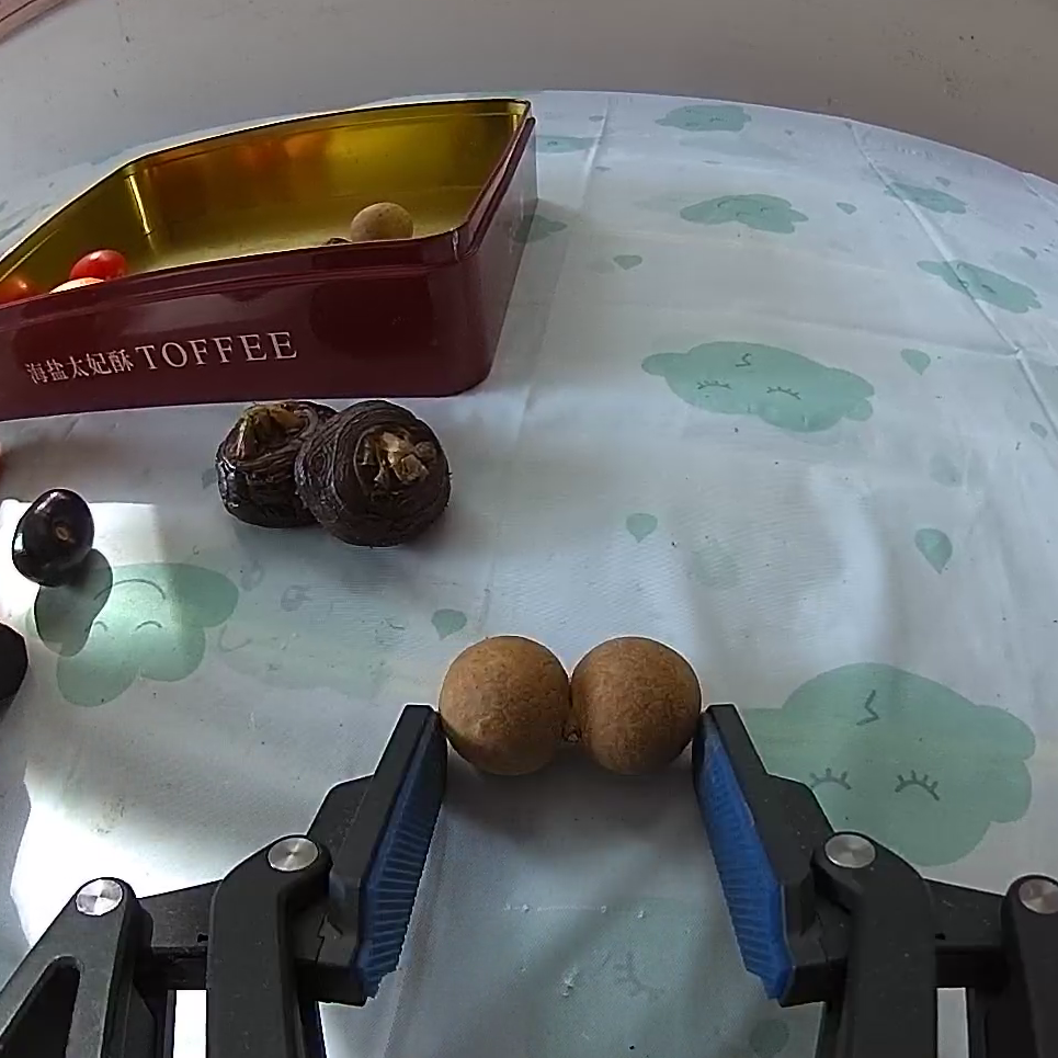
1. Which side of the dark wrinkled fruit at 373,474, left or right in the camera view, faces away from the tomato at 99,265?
right
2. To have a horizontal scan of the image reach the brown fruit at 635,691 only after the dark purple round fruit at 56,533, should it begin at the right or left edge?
left
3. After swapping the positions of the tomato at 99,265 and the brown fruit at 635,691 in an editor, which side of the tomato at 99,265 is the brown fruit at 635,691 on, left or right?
left
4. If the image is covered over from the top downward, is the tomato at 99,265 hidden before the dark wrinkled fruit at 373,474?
yes
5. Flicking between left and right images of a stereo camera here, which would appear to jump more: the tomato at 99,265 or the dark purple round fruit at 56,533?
the dark purple round fruit
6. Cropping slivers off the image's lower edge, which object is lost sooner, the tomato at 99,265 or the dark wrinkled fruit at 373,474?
the dark wrinkled fruit
